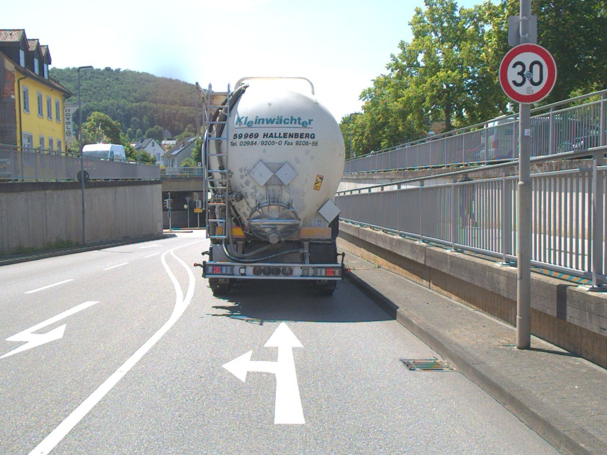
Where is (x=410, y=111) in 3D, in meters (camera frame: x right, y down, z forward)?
(5.87, -6.11, 35.49)

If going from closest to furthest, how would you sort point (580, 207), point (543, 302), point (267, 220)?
1. point (580, 207)
2. point (543, 302)
3. point (267, 220)

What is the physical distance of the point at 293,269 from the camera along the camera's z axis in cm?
1045

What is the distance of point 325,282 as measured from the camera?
12596 millimetres

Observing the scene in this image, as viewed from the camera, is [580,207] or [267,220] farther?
[267,220]

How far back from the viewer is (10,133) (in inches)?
1732

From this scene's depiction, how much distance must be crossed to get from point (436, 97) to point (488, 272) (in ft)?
86.3

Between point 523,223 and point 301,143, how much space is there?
3862mm

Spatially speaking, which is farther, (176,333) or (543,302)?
(176,333)

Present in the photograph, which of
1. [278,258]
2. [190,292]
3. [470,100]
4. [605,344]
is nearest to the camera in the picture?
[605,344]

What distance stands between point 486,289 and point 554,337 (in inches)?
89.5

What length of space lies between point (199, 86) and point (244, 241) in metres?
2.59

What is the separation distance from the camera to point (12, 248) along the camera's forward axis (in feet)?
76.1

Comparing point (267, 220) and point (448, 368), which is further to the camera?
point (267, 220)

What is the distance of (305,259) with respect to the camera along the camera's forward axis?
11.0m

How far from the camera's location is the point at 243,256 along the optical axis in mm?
10563

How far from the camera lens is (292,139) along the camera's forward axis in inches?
413

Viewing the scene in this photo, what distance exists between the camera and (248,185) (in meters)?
10.5

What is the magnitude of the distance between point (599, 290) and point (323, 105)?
5857mm

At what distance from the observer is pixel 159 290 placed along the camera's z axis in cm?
1360

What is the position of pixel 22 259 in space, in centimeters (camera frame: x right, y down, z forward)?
(-942, 103, 2135)

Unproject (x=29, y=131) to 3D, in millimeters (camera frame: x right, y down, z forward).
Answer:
(-20048, -6704, 46492)

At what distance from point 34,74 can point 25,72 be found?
168 inches
